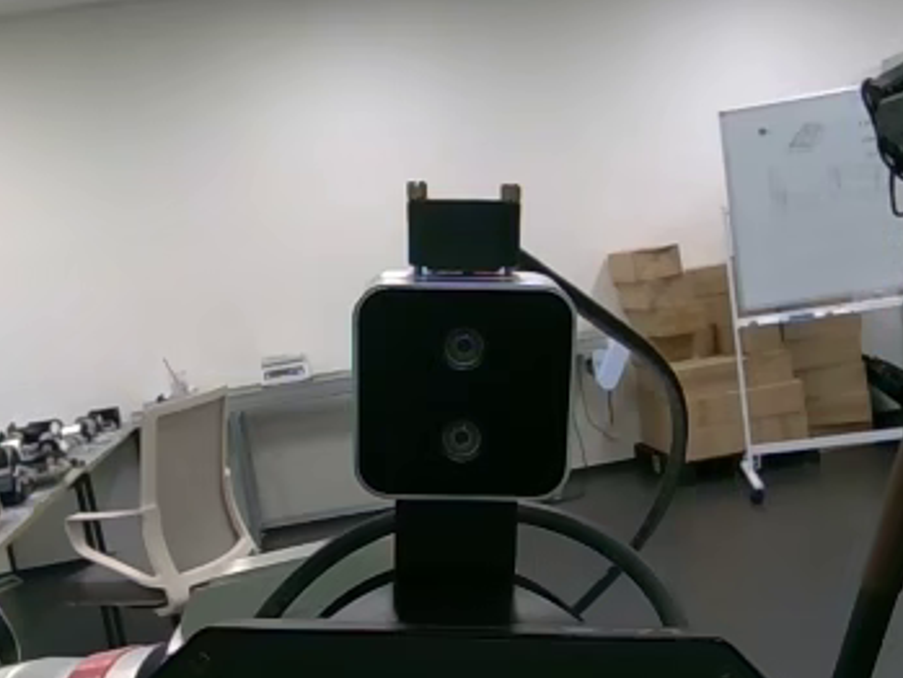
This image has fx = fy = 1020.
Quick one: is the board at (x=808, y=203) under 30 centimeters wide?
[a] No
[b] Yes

a

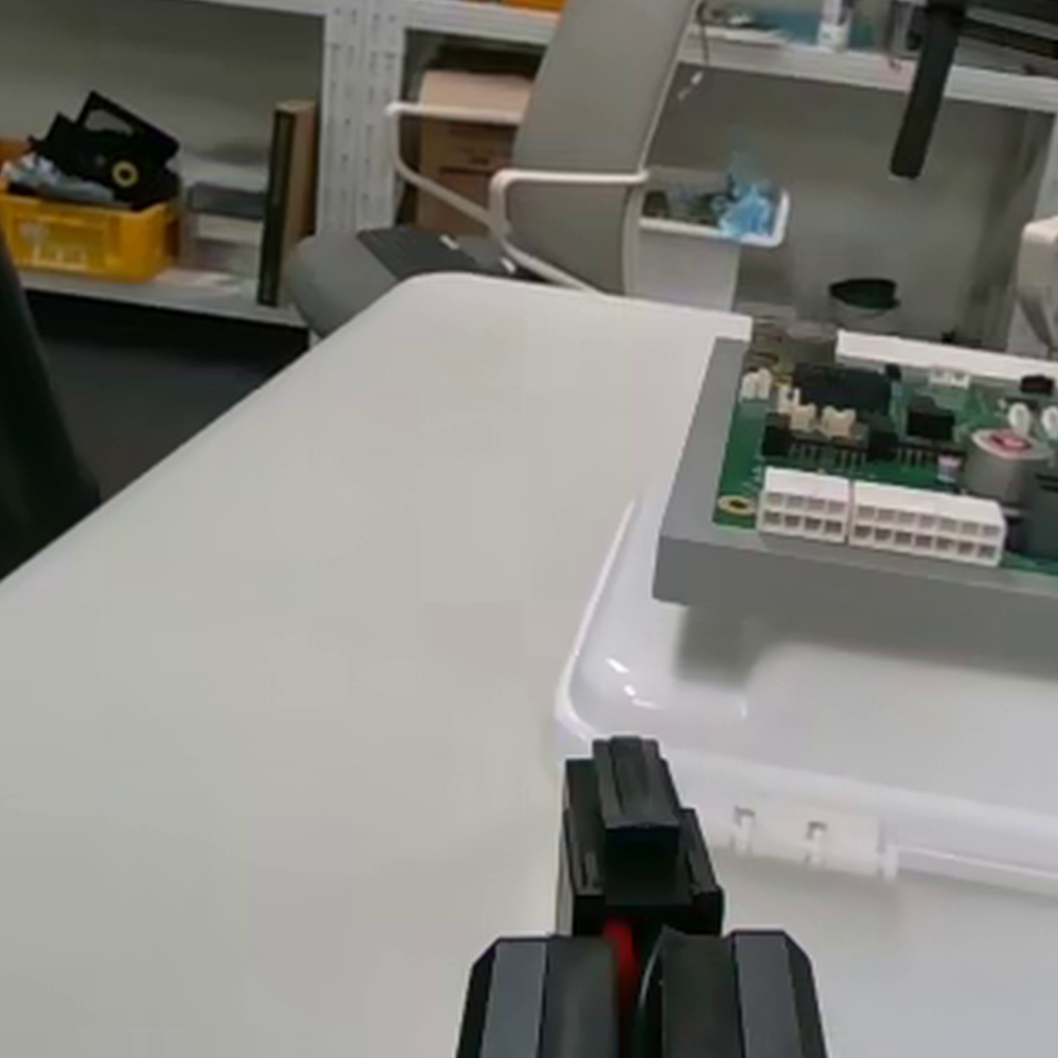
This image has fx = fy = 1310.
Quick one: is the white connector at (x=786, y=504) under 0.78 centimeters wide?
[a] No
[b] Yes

a

